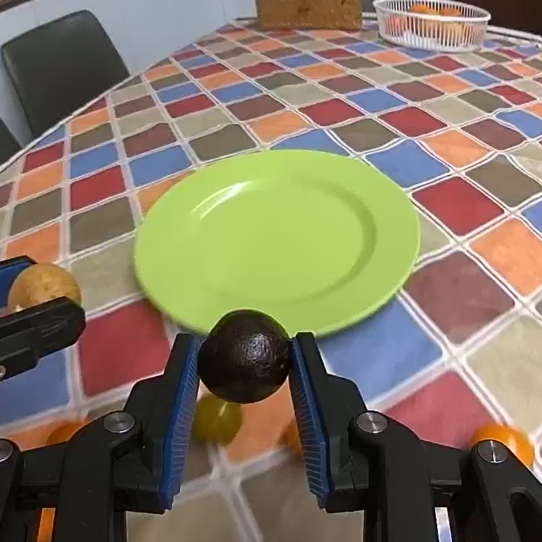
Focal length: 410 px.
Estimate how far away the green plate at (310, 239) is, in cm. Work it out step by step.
Actual size: about 21.4 cm
Edge pixels: (136, 240), (418, 243)
Size in the image = sqrt((418 - 136)^2 + (243 - 240)^2) = 282 px
Distance = focal length * actual size / size in the image = 410 * 21.4 / 282 = 31.1 cm
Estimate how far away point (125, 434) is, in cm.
7.3
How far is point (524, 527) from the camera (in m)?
0.046
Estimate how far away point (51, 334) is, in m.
0.122
